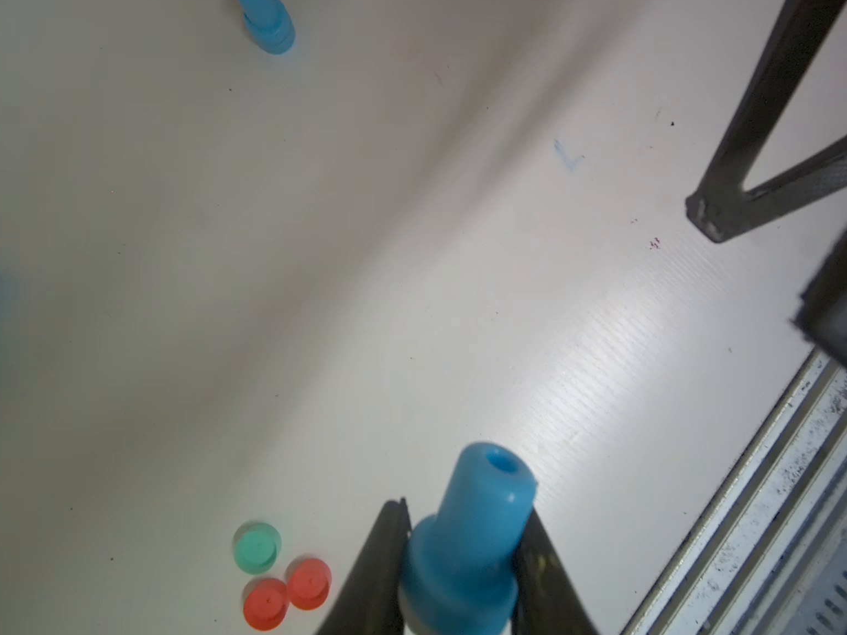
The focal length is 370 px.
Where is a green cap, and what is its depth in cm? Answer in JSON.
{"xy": [256, 550], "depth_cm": 23.5}
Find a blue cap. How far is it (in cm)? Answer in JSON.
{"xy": [458, 596], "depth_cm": 7.4}
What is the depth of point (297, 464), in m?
0.239
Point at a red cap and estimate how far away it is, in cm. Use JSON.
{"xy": [267, 600], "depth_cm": 23.5}
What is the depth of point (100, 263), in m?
0.231
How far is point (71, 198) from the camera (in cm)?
23.0
